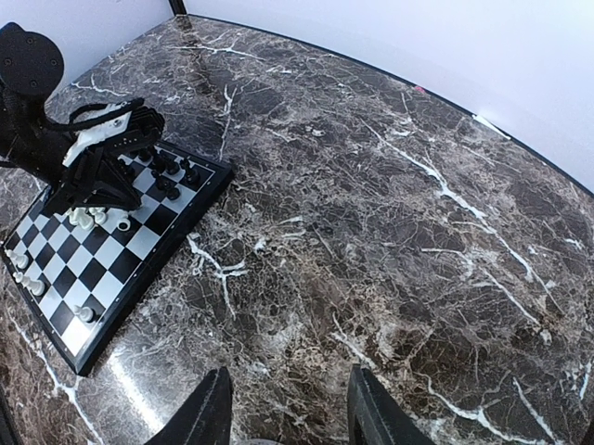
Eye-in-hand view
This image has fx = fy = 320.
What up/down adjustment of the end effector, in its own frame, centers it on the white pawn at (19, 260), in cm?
Shift 9.2 centimetres down.
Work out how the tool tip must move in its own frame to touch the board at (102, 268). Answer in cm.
Move the gripper 20.4 centimetres left, 8.8 centimetres down and 19.1 centimetres forward.
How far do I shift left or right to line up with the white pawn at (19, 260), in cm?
About 35.5 centimetres left, I think.
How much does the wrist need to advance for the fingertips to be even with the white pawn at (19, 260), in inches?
Something like 7.8 inches.
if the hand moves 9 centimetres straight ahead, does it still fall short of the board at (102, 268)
Yes
